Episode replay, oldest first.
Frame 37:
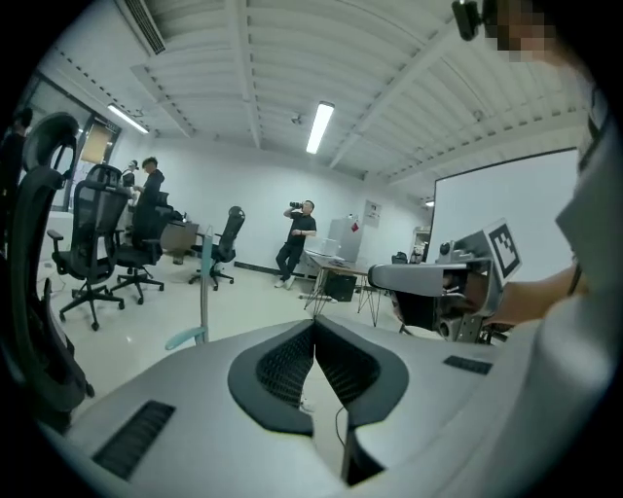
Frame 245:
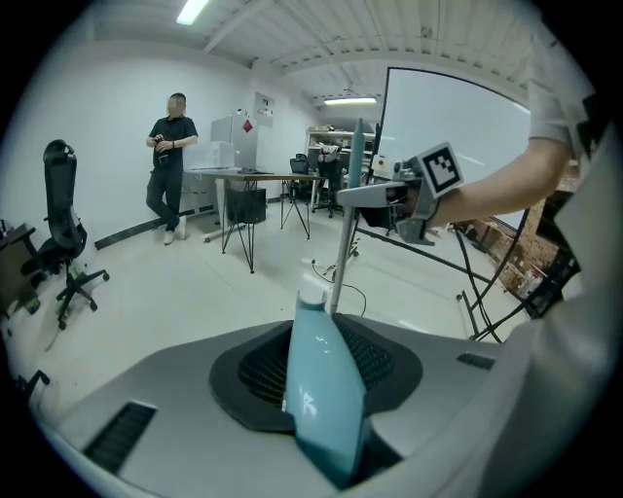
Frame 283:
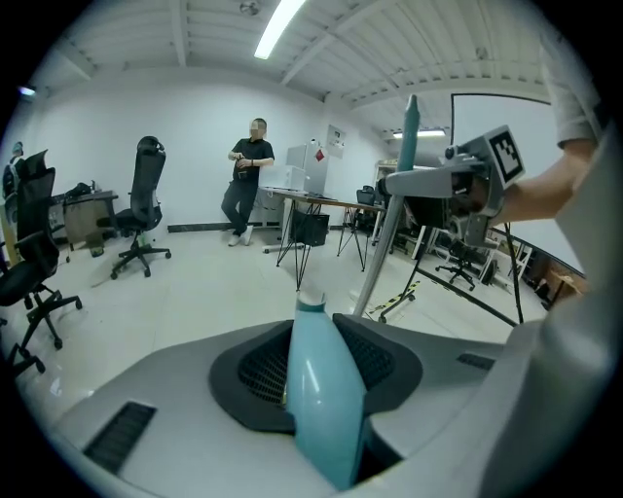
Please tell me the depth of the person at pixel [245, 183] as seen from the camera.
1.57m

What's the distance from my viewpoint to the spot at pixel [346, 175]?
3.07m

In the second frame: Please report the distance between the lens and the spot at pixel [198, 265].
1.09m

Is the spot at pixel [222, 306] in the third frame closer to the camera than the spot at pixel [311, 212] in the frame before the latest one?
Yes

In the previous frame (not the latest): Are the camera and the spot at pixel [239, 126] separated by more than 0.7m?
Yes

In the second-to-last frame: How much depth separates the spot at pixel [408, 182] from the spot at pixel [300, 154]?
2.68m

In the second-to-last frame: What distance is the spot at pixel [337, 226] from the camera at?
2.37m

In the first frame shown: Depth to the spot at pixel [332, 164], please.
3.08m

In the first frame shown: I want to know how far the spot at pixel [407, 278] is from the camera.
0.12m

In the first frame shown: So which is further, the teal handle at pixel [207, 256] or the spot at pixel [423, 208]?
The spot at pixel [423, 208]

